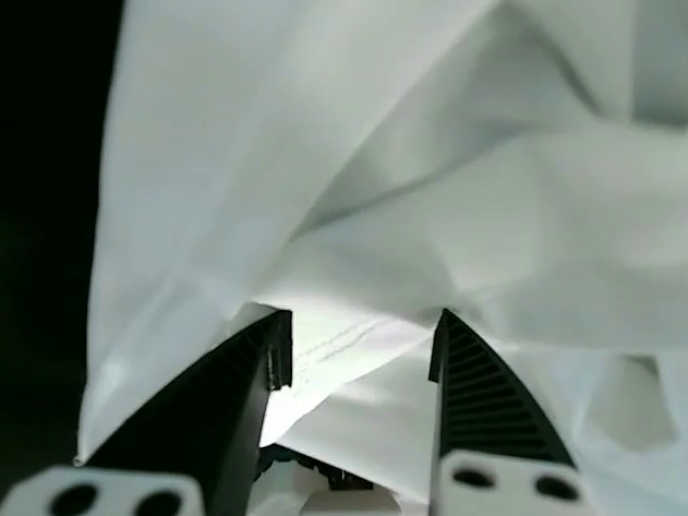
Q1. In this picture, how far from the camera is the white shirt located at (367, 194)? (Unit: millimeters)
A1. Close to 138mm.

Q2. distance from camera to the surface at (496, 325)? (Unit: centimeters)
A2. Close to 15.5cm.

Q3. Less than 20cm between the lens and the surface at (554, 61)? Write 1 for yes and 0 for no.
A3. 1

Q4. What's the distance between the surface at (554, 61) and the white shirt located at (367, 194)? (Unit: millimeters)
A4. Straight line: 55mm.

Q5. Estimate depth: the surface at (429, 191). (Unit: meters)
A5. It's roughly 0.134m from the lens.

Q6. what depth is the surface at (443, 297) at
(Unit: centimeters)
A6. The camera is 14.8cm from the surface at (443, 297).

